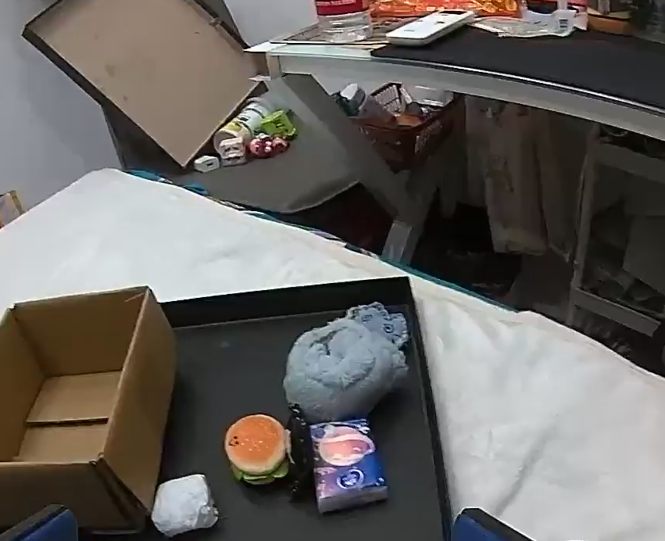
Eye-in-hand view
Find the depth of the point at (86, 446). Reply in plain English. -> The picture puts the point at (86, 446) at a depth of 47.4 cm.
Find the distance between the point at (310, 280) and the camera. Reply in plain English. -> The distance from the camera to the point at (310, 280) comes out to 65.2 cm.
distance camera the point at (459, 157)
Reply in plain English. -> Along the camera's viewing axis, the point at (459, 157) is 110.2 cm out.
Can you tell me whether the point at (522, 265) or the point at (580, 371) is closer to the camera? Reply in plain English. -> Of the point at (522, 265) and the point at (580, 371), the one in front from the camera's view is the point at (580, 371).
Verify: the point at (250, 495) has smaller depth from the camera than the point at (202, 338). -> yes
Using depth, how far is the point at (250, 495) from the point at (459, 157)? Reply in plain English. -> Between the point at (250, 495) and the point at (459, 157), the distance is 84.3 cm.
